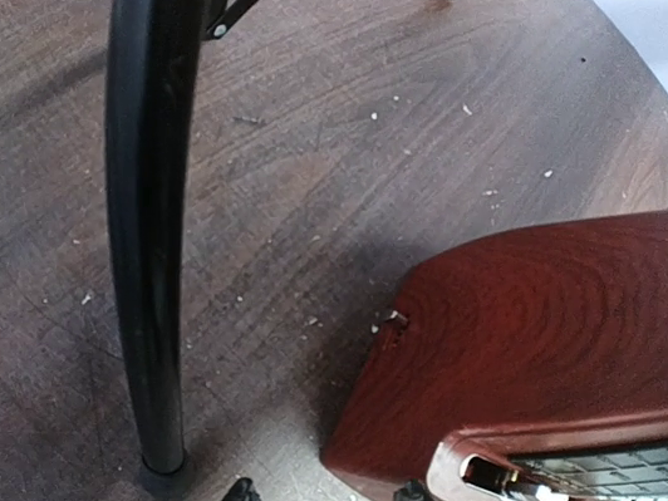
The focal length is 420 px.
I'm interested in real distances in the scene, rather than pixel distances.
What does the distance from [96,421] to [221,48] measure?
0.18 meters

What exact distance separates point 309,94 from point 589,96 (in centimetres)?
26.3

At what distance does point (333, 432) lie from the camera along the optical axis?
6.11 inches

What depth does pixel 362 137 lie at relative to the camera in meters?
0.21

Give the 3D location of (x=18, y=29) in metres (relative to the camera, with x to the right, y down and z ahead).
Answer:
(-0.167, -0.123, 0.163)

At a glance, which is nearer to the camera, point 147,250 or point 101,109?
point 147,250

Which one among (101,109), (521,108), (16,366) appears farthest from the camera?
(521,108)

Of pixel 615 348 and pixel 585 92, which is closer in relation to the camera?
pixel 615 348

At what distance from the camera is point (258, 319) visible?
0.16 meters

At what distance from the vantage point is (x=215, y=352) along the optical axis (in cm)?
15.2

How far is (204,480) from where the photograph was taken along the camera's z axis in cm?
13.5

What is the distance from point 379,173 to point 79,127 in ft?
0.47

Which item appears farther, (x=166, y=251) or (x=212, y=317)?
(x=212, y=317)

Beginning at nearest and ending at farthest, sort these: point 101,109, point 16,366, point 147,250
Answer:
point 147,250 < point 16,366 < point 101,109

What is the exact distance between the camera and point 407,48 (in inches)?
9.48

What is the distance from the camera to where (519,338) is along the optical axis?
0.11m

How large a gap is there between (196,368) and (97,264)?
56mm

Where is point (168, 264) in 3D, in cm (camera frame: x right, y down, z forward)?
(-2.8, 0.2, 6.7)

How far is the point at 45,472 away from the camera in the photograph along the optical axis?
0.378 feet

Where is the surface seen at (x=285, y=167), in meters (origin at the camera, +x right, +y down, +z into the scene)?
(-0.021, -0.037, 0.186)

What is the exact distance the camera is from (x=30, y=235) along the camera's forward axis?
140mm

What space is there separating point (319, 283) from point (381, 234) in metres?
0.04

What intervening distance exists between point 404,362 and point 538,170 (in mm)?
172
